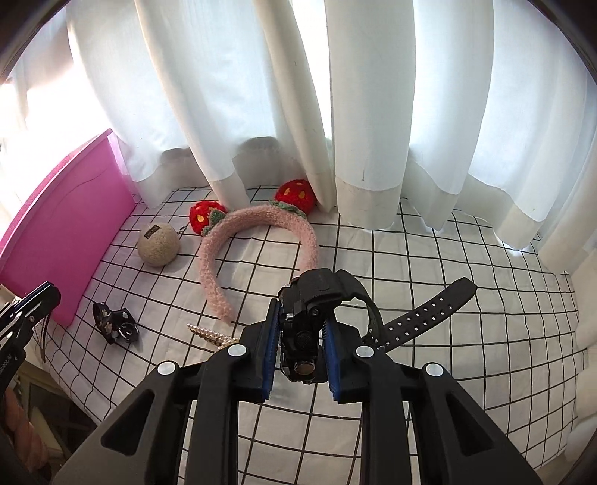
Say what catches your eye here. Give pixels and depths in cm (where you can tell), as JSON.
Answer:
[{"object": "black sport watch", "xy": [310, 310], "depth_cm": 9.7}, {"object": "black hair tie", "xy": [114, 321]}, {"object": "pink bin", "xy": [63, 238]}]

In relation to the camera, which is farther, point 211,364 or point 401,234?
point 401,234

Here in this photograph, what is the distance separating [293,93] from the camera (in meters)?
0.188

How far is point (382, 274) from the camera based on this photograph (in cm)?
25.6

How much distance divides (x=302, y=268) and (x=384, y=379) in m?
0.190

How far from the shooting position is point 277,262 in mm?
278

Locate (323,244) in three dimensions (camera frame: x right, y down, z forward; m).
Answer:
(0.030, -0.012, 0.289)

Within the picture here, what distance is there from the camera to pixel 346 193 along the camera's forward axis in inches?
10.52

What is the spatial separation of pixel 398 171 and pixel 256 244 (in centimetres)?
19.8

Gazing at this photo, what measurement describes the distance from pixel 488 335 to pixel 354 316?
0.171 meters

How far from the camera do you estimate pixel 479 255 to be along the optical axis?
255 mm

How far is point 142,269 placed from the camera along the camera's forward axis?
29.0 cm

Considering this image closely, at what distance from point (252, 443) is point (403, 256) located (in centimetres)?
26.9

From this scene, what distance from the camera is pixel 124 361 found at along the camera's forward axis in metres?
0.200

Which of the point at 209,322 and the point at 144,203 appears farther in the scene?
the point at 144,203

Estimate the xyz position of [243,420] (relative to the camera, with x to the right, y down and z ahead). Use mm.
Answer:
(-52, 155, 169)

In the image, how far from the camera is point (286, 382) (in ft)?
0.630

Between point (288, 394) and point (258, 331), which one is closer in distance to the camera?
point (258, 331)
